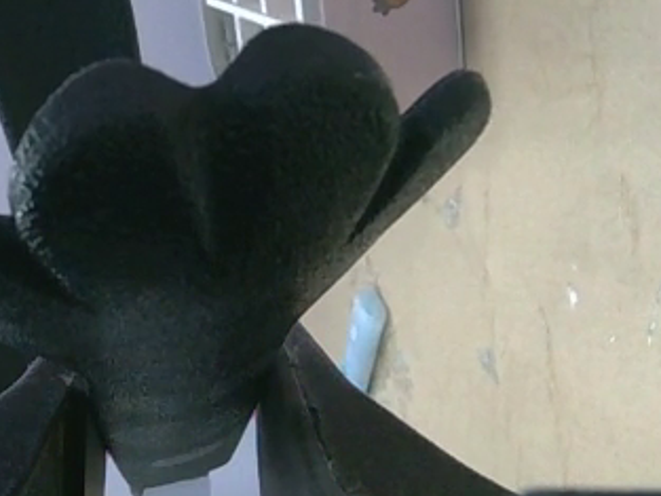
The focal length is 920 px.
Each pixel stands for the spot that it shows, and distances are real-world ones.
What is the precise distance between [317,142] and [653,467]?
0.950 feet

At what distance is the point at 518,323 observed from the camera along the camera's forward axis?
0.39 m

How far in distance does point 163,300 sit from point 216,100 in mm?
20

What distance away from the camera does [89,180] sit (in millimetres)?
70

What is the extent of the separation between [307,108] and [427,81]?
0.31 meters

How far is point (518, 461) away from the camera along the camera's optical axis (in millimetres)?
424

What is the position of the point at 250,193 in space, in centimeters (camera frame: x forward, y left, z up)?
(7.5, 0.7, 0.4)

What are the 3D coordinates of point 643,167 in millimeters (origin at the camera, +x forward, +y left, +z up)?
(294, -93, 25)

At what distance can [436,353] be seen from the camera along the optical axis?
0.48 meters

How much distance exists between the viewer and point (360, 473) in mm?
82

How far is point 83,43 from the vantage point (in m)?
0.13

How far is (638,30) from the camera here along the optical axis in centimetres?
27.9

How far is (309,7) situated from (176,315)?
1.031ft

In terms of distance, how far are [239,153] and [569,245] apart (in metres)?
0.28

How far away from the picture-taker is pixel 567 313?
35.5cm

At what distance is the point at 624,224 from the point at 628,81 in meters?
0.05

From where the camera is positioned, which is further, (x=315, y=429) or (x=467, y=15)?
(x=467, y=15)

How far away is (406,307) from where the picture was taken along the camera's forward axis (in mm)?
497

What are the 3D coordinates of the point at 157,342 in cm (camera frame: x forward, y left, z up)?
(8.9, 1.7, -0.9)

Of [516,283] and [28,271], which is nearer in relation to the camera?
[28,271]

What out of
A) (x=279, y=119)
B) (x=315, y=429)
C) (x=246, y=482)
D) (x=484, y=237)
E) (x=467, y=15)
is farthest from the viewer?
(x=246, y=482)

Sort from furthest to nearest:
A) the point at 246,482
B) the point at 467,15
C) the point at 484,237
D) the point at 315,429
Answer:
the point at 246,482
the point at 484,237
the point at 467,15
the point at 315,429

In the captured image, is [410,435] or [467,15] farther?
[467,15]
